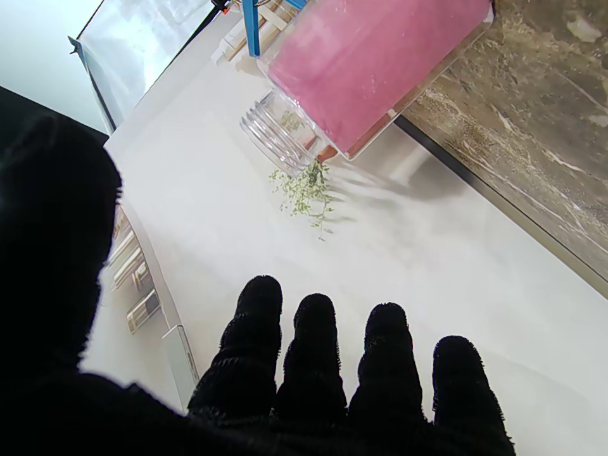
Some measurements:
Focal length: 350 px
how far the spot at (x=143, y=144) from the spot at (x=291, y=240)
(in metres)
0.692 metres.
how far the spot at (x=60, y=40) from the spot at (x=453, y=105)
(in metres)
3.372 metres.
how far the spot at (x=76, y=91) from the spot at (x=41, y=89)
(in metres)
0.286 metres.
